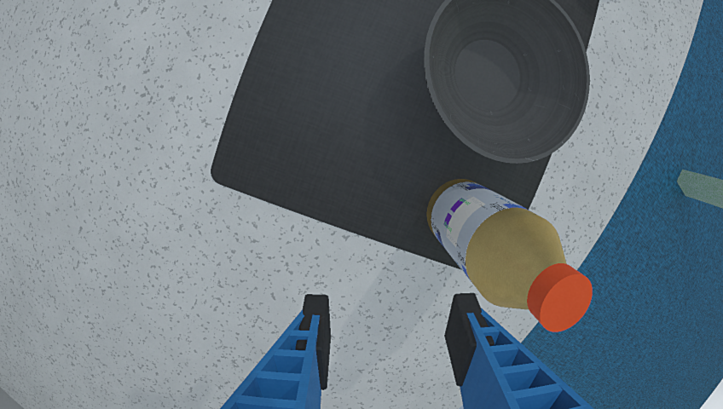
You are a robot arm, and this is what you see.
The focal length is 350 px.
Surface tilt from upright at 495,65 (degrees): 90 degrees
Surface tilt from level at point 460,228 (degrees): 90 degrees
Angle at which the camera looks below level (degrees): 75 degrees
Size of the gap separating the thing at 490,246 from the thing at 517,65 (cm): 2 cm
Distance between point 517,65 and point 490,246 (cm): 17 cm
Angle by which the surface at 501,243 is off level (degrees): 64 degrees
